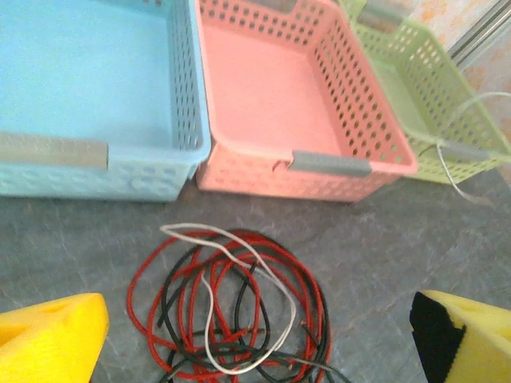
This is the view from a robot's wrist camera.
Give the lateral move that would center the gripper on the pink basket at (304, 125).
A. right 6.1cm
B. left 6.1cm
A
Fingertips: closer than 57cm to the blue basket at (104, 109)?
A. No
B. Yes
B
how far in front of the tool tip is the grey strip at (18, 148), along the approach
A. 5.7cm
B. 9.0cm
B
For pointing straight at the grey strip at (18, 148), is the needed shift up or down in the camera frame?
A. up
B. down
A
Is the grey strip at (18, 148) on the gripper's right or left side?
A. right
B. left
B
